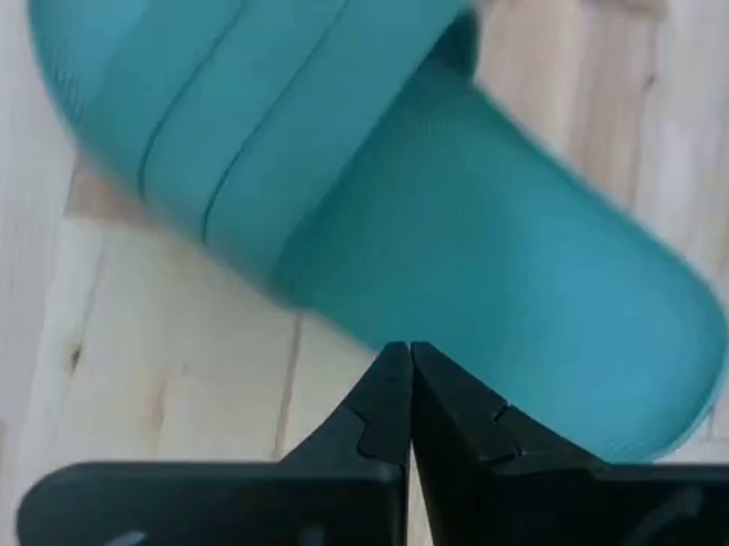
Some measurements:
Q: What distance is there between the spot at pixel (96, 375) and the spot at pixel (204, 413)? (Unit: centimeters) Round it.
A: 4 cm
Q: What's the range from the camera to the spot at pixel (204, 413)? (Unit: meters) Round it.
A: 0.18 m
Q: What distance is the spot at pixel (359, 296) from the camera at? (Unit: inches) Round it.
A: 6 in
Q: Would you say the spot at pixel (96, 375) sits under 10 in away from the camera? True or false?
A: True
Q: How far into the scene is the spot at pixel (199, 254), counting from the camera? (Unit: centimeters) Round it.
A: 18 cm
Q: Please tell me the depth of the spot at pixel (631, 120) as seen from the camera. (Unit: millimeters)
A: 196 mm
